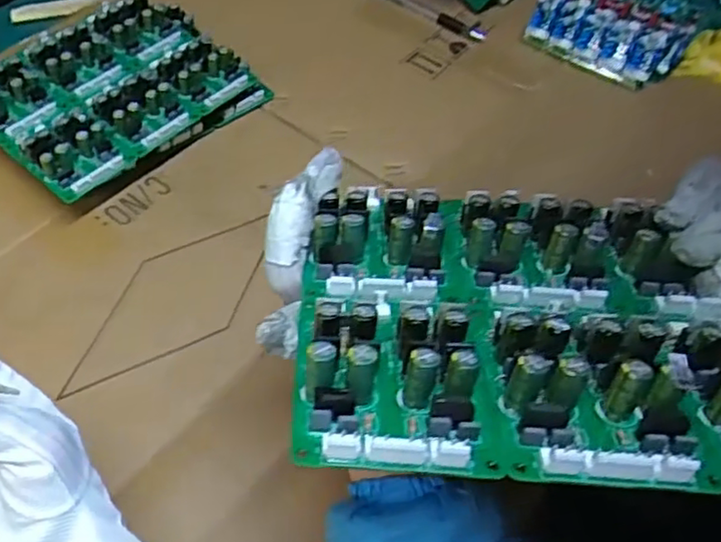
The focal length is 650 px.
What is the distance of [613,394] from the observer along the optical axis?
23.1cm

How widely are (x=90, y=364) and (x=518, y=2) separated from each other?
58.0 centimetres

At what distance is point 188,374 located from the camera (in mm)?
436

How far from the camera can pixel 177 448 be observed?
0.402m

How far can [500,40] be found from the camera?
2.271 feet

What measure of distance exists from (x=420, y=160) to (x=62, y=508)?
41.6 cm

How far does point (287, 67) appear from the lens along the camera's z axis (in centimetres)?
65.3

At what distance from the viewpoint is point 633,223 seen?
0.322 meters

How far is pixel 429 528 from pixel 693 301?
0.516ft

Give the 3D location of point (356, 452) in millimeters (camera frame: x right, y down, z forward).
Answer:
(-2, 58, 207)

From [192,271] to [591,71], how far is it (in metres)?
0.447

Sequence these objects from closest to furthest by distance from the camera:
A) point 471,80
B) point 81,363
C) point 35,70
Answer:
1. point 81,363
2. point 35,70
3. point 471,80

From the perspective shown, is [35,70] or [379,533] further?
[35,70]

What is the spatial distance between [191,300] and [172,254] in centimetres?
5.0

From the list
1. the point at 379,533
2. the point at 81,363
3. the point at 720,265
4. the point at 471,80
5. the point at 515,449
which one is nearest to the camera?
the point at 515,449

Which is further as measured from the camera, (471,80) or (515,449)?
(471,80)

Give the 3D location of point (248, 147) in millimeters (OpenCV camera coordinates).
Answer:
(-100, -108, 571)

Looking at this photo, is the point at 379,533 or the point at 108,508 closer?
the point at 108,508

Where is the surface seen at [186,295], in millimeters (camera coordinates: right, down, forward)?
(-130, 18, 472)

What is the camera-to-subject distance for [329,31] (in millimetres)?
685

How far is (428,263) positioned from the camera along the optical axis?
0.964ft

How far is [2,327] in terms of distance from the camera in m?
0.441

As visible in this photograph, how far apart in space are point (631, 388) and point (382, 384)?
0.269ft
